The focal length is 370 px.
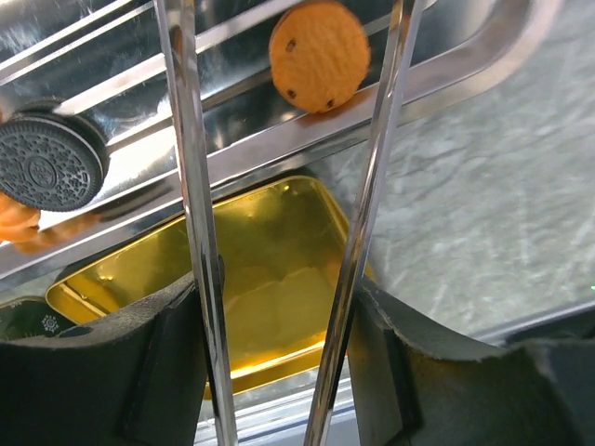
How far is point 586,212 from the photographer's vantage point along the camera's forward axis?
0.240 metres

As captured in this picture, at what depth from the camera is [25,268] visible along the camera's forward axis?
195 millimetres

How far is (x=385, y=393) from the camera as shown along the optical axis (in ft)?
0.253

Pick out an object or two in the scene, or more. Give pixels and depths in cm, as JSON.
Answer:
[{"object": "black cookie", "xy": [48, 167], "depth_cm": 15.6}, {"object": "silver tray", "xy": [466, 64], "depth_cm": 15.8}, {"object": "orange cookie", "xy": [320, 57], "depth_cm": 14.7}]

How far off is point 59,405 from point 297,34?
13.8cm

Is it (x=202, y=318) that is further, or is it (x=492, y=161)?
(x=492, y=161)

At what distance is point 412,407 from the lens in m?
0.062

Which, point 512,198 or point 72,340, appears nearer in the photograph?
point 72,340

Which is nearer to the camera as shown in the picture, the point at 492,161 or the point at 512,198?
the point at 492,161

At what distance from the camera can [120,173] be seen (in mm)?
177

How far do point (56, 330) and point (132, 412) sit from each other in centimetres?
19.8

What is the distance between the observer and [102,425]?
0.210 feet

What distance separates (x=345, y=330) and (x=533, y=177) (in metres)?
0.167

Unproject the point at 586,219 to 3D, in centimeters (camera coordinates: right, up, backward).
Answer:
(19.7, 0.4, -24.5)

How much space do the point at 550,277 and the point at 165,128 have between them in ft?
0.975

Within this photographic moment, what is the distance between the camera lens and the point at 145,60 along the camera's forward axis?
0.147 metres

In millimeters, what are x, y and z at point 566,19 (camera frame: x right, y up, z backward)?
(118, 90, -158)

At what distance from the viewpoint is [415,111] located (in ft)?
0.541
